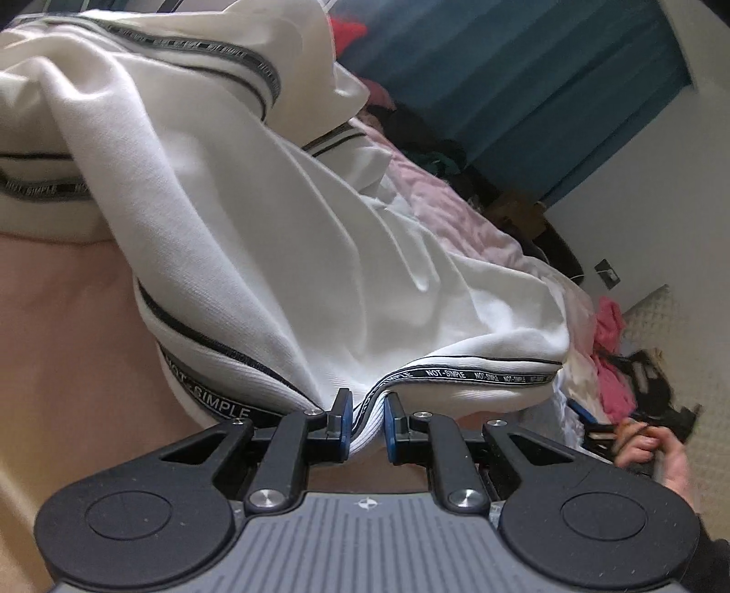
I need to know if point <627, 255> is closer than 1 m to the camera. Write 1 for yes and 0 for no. 0
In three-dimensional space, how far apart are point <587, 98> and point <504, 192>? 0.81 m
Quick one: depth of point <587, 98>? 1.32 m
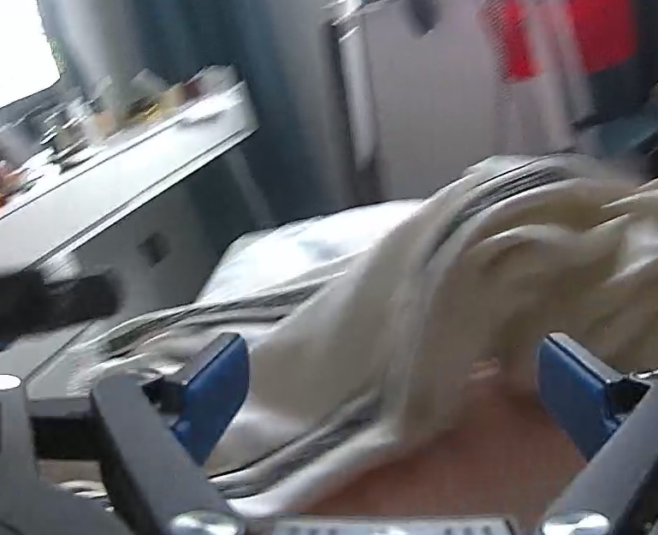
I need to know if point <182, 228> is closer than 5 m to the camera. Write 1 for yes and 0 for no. 1
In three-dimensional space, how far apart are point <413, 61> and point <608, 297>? 1.61 m
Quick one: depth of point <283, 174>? 2.18 m
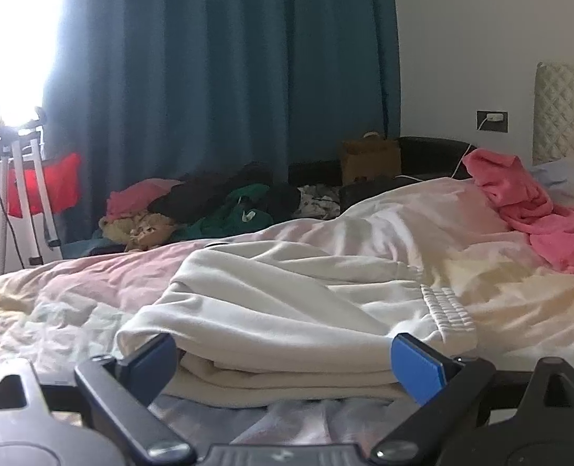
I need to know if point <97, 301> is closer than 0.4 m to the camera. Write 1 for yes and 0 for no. 0
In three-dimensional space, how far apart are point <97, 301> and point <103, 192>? 1.20 m
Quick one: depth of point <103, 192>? 1.61 m
